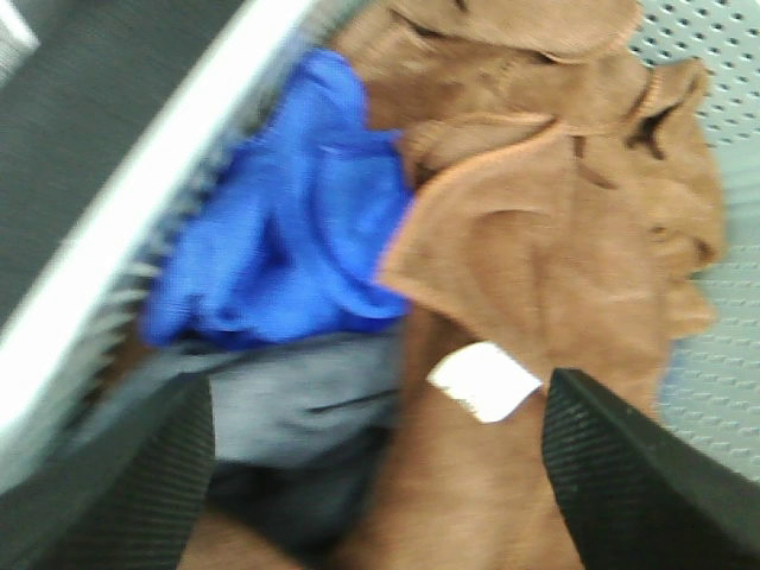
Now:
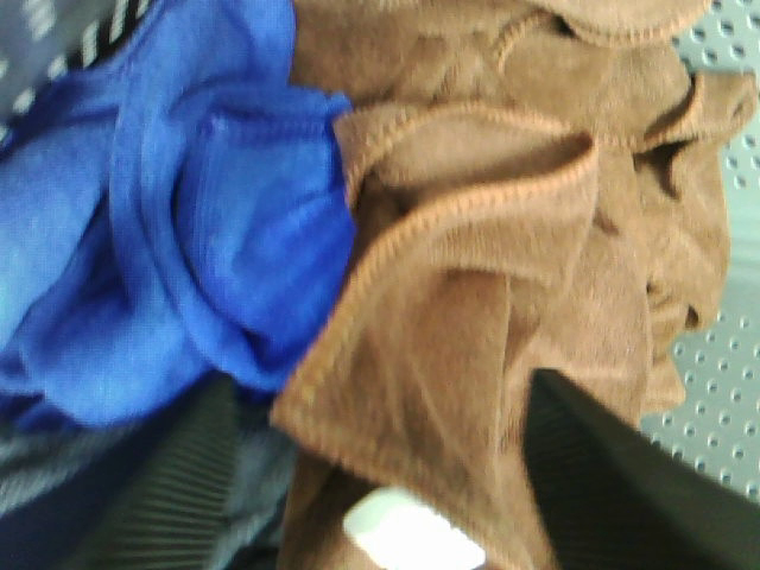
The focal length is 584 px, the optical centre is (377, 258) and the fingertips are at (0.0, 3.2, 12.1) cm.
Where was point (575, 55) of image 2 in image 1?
[560, 75]
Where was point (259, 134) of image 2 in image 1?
[350, 153]
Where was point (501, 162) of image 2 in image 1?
[501, 143]
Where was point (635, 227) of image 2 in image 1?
[635, 185]
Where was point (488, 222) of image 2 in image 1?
[497, 177]
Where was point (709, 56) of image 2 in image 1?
[665, 54]
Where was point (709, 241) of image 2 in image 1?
[701, 186]
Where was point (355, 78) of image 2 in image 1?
[405, 119]
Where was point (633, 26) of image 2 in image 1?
[588, 45]
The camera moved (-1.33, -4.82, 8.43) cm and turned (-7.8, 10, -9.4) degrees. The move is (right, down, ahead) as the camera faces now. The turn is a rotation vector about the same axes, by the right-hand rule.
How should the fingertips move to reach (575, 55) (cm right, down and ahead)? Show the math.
Same point in image 1: (560, 75)
Lens distortion: small
Corrected for the turn = (560, 75) rotated by (7.8, -10, 9.4) degrees = (493, 19)
Shift in x = 493 − 575 = -82 px
Pixels from centre = 493 − 377 = 116 px
Depth = (focal length × move right − pixels from centre × move ahead) / shift = (584 × (-1.33) − 116 × 8.43) / (-82) = (-776.72 − 977.88) / (-82) = -1754.6 / (-82) = 21.4 cm
Right of the camera = (x − centre x) × depth / focal length = (575 − 377) × 21.4 / 584 = 7.3 cm
Down from the camera = (y − centre y) × depth / focal length = (55 − 258) × 21.4 / 584 = -7.4 cm
Offset = (right, down, depth) − fingertips = (7.3, -7.4, 21.4) − (0.0, 3.2, 12.1) = (7.3, -10.6, 9.3) cm
Between the fingers? no
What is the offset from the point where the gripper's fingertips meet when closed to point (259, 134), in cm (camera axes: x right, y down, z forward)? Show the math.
Same point in image 1: (350, 153)
Lens distortion: small
Corrected for the turn = (350, 153) rotated by (7.8, -10, 9.4) degrees = (269, 53)
Shift in y = 53 − 134 = -81 px
Pixels from centre = 53 − 258 = -205 px
Depth = (focal length × move down − pixels from centre × move ahead) / shift = (584 × (-4.82) − (-205) × 8.43) / (-81) = (-2814.88 − (-1728.15)) / (-81) = -1086.73 / (-81) = 13.4 cm
Right of the camera = (x − centre x) × depth / focal length = (259 − 377) × 13.4 / 584 = -2.7 cm
Down from the camera = (y − centre y) × depth / focal length = (134 − 258) × 13.4 / 584 = -2.8 cm
Offset = (right, down, depth) − fingertips = (-2.7, -2.8, 13.4) − (0.0, 3.2, 12.1) = (-2.7, -6.0, 1.3) cm
Between the fingers? no
